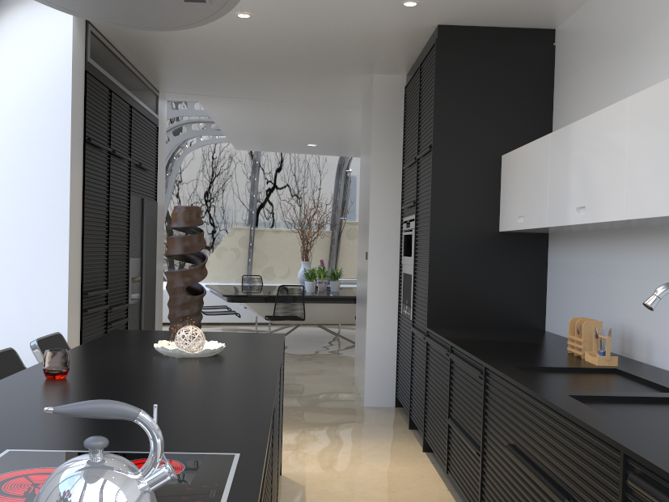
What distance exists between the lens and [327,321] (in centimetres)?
1018

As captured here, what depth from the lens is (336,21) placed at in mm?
4875

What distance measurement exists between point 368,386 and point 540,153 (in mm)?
2916

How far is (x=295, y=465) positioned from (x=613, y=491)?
2.76m

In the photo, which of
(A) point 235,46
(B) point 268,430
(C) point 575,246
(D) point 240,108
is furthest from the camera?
(D) point 240,108

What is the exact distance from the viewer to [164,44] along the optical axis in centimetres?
550

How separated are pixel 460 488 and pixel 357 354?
3512 mm

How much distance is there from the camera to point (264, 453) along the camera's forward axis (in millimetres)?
1753

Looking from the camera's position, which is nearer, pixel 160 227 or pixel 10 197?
pixel 10 197

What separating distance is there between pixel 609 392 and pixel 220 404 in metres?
1.46

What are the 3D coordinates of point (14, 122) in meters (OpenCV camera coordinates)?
(-2.09, -0.84, 4.67)

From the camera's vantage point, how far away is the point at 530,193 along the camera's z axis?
427 cm

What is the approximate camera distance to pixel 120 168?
584cm

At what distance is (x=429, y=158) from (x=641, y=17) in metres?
1.69

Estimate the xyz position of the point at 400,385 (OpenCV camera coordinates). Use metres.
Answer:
(0.56, 1.14, 6.07)

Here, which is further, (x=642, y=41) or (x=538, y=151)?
(x=538, y=151)

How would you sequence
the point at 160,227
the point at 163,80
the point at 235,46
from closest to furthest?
the point at 235,46, the point at 163,80, the point at 160,227

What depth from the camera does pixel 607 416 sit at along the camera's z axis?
2279mm

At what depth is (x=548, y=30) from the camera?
4.92m

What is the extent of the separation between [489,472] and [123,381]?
5.59 feet

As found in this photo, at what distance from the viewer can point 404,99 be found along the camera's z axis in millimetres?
6296

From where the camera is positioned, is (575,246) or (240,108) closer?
(575,246)

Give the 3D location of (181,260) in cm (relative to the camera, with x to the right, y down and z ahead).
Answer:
(-180, 11, 842)
